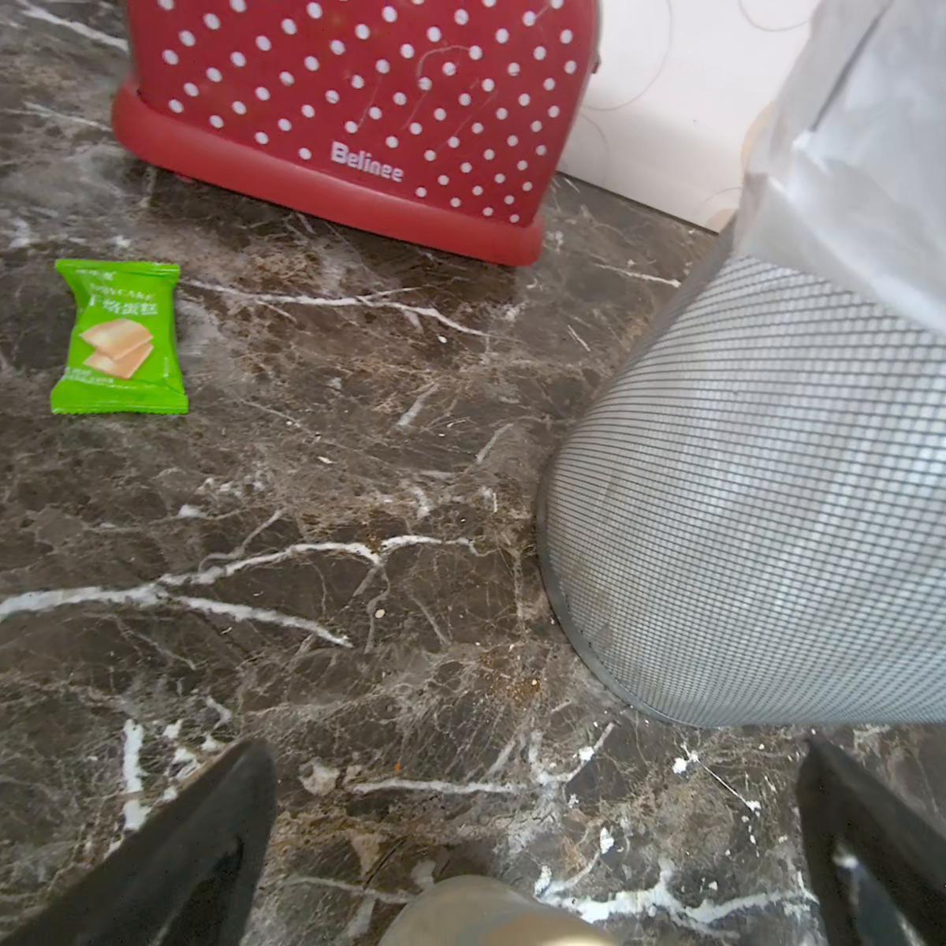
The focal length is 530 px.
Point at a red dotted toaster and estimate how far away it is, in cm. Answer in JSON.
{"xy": [387, 116], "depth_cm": 31.5}
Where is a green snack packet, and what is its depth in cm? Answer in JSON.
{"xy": [124, 363], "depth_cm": 26.5}
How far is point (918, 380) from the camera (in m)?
0.13
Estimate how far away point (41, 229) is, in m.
0.29
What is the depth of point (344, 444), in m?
0.31
